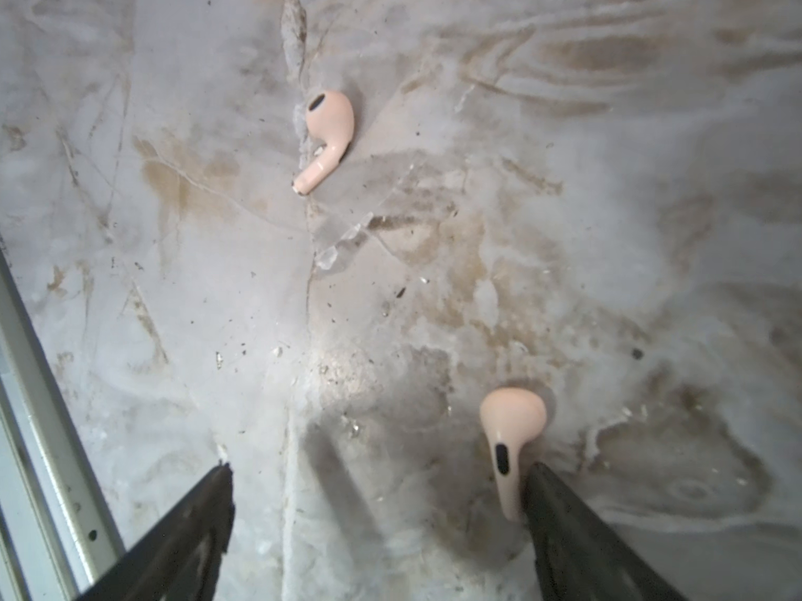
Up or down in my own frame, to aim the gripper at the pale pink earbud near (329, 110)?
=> up
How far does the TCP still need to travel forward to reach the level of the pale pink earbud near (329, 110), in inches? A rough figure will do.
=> 2
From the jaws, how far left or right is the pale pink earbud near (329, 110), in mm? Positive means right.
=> -14
